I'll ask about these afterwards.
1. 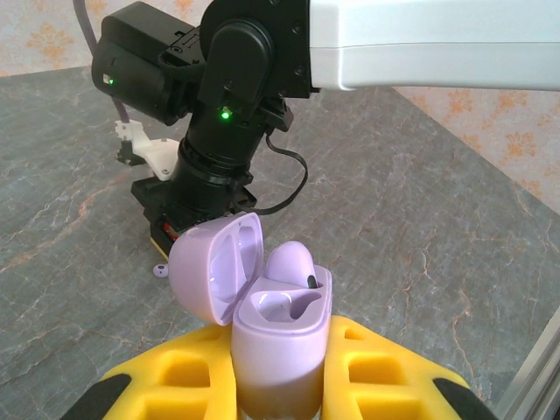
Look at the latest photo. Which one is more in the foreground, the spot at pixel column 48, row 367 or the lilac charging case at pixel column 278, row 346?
The lilac charging case at pixel column 278, row 346.
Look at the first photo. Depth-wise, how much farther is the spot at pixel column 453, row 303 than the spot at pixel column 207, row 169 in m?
0.156m.
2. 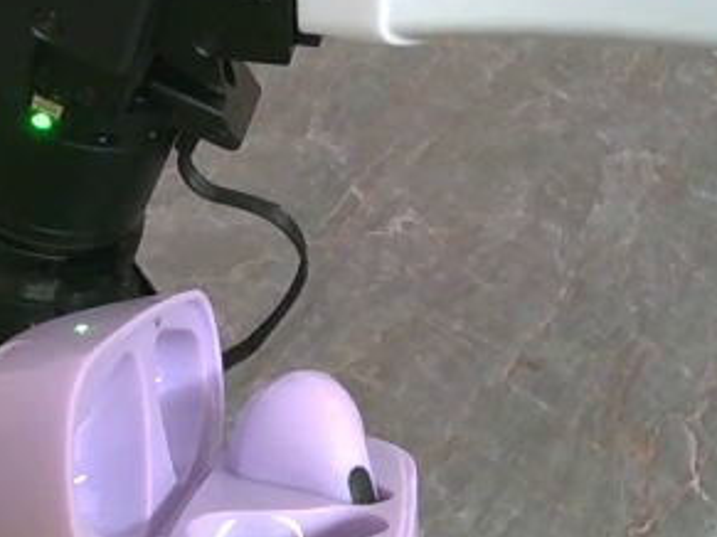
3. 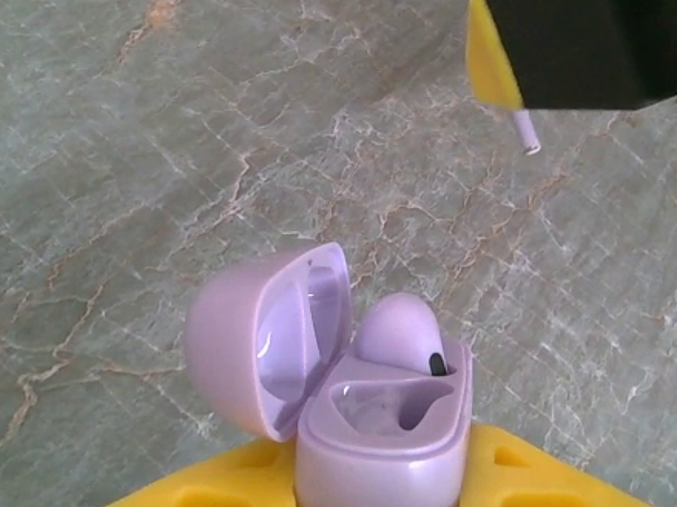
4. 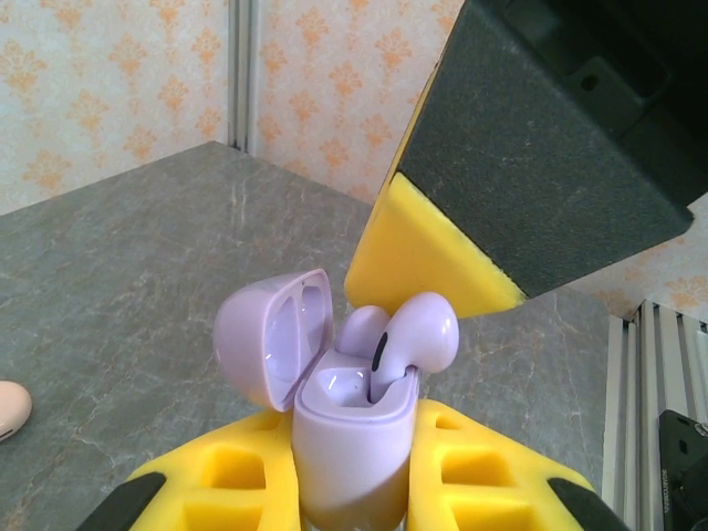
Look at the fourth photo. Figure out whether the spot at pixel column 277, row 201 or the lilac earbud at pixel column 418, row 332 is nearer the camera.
The lilac earbud at pixel column 418, row 332.
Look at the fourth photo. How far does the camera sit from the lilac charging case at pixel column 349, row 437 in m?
0.064m.
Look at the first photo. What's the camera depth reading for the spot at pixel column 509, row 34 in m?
0.159m.
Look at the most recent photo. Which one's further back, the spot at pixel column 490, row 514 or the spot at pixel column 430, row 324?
The spot at pixel column 430, row 324.
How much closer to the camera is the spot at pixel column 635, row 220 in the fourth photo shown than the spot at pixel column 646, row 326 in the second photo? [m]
0.446m.
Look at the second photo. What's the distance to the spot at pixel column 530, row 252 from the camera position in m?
0.536m.
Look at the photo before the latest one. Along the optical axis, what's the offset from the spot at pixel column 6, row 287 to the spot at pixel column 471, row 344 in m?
0.041m.
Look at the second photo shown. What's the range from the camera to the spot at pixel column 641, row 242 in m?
0.570m.
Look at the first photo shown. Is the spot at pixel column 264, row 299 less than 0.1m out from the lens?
Yep.
